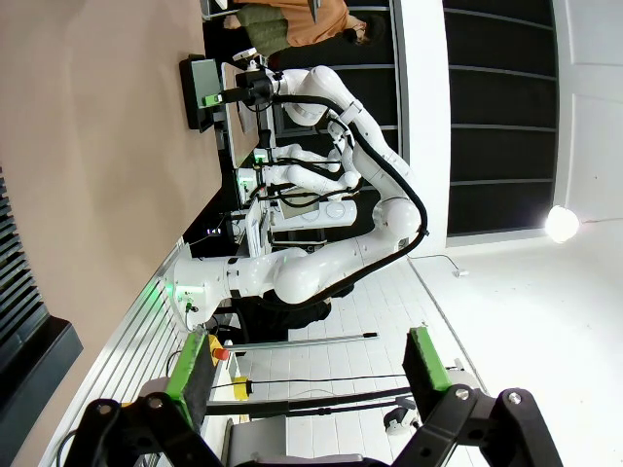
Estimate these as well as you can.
Of the spot at (x=23, y=201) and the spot at (x=436, y=282), the one farther from the camera is the spot at (x=436, y=282).
The depth of the spot at (x=373, y=93) is 4.48 metres.
The spot at (x=532, y=140) appears at a camera distance of 4.61 metres.
From the lens, the spot at (x=135, y=162) is about 0.49 metres away.
